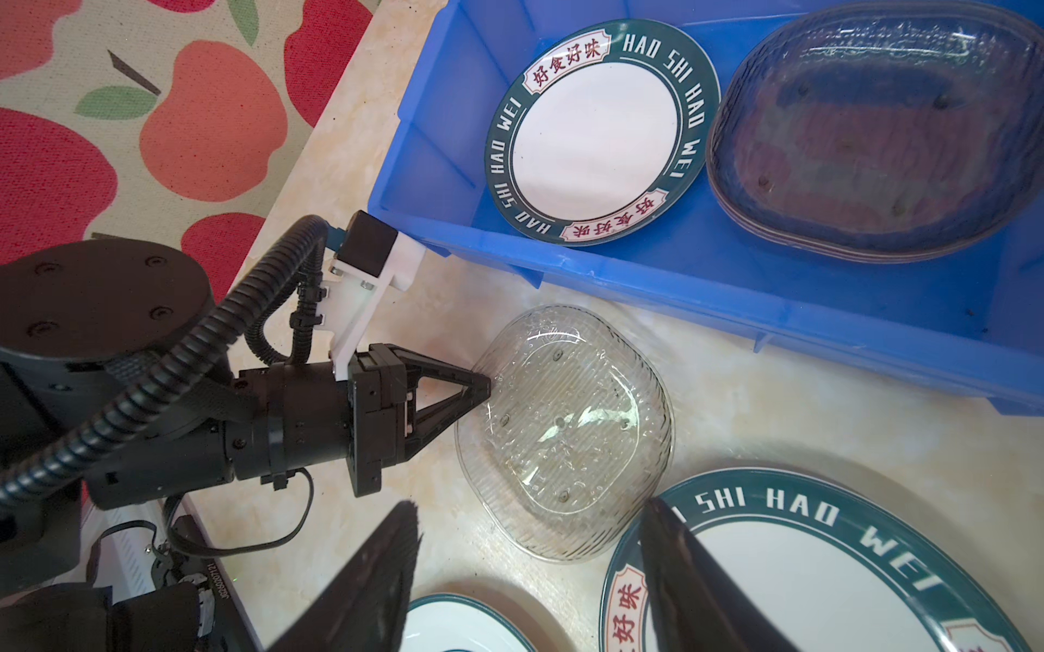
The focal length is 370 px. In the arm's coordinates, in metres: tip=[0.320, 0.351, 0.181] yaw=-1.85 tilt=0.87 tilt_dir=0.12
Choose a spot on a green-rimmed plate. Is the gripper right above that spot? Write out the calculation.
Green-rimmed plate: at (596, 141)
Where the gripper would land: (631, 470)
Error right in the image ≈ -0.001 m
Error up in the image ≈ 0.226 m
Image right, in the arm's axes = (cos(yaw), sin(yaw)) = (cos(-1.85), sin(-1.85)) = (-0.276, -0.961)
Image up, in the arm's axes = (-sin(yaw), cos(yaw)) = (0.961, -0.276)
Move = error right * image right + error up * image up = -0.001 * (-0.276, -0.961) + 0.226 * (0.961, -0.276) = (0.217, -0.061) m
New position = tip + move = (0.320, 0.351) + (0.217, -0.061) = (0.537, 0.290) m
Length of the move = sqrt(0.217^2 + (-0.061)^2) = 0.225 m
Lined up (within 0.02 m)? 0.225 >= 0.02, so no
